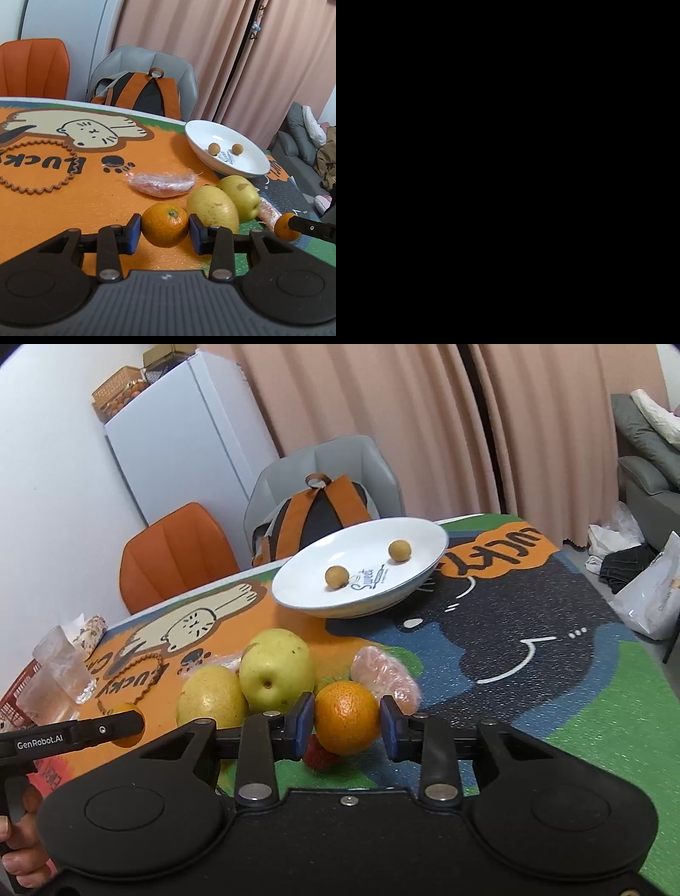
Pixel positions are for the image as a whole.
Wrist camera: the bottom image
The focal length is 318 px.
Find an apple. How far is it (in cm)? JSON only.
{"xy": [277, 671], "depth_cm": 20.7}
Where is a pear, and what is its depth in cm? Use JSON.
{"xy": [212, 703], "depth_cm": 20.4}
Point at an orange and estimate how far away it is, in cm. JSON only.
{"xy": [347, 718], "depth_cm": 13.1}
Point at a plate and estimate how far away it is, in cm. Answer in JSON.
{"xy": [361, 569], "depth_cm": 38.7}
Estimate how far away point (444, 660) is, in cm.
23.5
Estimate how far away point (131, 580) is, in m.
0.97
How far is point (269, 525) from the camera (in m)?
0.82
